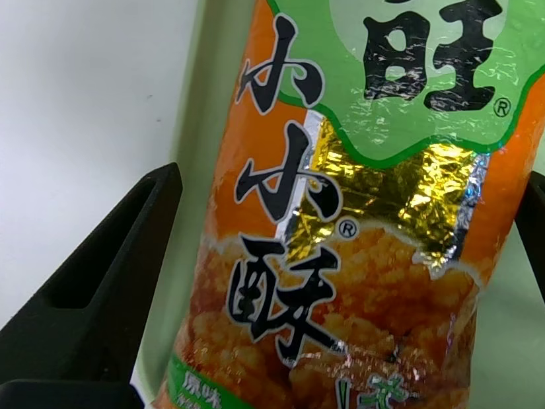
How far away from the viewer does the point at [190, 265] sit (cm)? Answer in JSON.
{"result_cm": 17.2}

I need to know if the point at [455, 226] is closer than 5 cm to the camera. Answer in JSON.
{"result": false}

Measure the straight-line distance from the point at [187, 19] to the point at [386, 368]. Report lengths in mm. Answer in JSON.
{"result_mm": 139}

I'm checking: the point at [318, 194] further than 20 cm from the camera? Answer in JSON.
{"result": false}

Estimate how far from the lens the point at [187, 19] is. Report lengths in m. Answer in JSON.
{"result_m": 0.164}

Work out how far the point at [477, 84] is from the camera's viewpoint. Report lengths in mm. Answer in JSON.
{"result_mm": 90}

